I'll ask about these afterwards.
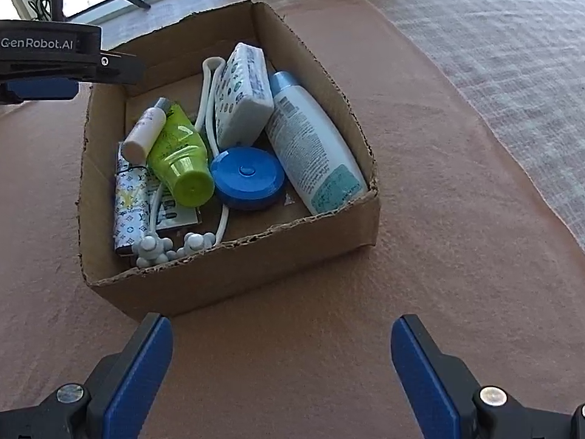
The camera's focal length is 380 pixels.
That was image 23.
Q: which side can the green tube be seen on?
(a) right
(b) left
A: b
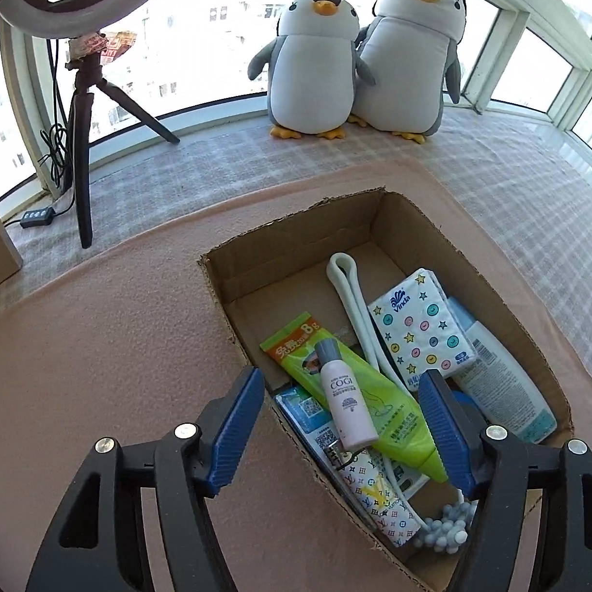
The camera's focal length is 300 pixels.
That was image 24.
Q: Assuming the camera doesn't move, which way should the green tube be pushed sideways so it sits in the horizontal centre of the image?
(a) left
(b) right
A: a
